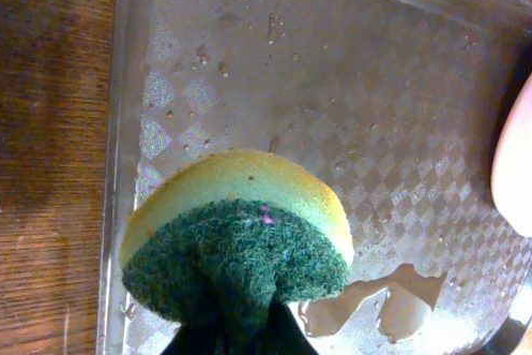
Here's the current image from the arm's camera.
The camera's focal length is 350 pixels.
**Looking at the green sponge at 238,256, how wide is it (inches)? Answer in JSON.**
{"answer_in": 1.1}

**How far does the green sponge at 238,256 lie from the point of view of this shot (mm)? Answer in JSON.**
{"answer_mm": 76}

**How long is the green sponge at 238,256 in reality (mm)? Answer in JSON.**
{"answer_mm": 46}

